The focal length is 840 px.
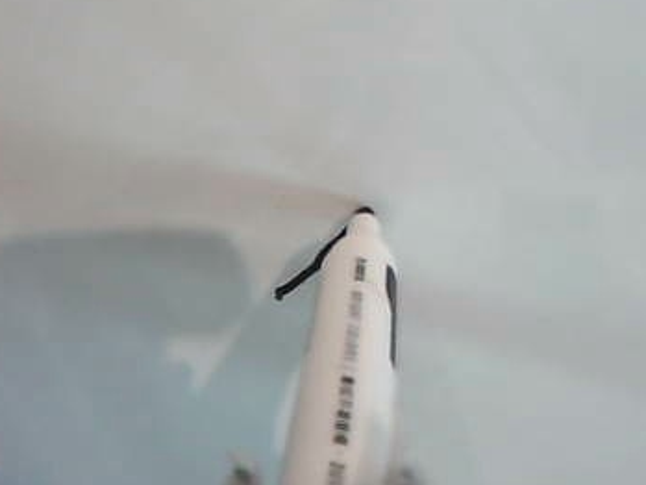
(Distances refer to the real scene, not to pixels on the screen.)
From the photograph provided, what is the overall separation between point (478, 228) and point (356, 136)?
0.110 ft

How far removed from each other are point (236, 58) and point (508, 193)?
2.82 inches

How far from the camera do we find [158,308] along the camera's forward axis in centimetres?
23.9

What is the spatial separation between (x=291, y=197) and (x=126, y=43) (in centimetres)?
5.9

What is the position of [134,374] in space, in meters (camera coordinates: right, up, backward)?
(-0.054, -0.038, -0.254)

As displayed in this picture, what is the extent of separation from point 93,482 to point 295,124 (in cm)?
15.2

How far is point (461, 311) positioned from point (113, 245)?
10.7 cm

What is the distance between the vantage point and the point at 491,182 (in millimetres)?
169

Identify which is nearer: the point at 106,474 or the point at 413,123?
the point at 413,123

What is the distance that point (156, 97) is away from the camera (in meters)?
0.214

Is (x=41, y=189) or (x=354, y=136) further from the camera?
(x=41, y=189)

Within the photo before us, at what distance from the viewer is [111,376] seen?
0.261 meters

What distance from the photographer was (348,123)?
182 mm

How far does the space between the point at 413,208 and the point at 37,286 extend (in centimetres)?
13.9

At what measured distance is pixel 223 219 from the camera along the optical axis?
214 mm

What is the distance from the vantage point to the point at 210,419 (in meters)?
0.241

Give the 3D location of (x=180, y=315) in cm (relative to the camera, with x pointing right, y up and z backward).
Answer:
(-3.8, -1.9, -23.4)

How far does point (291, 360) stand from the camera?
0.215 metres

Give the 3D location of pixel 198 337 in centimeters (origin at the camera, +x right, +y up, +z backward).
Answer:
(-3.3, -2.5, -23.3)

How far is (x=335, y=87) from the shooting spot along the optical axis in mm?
181
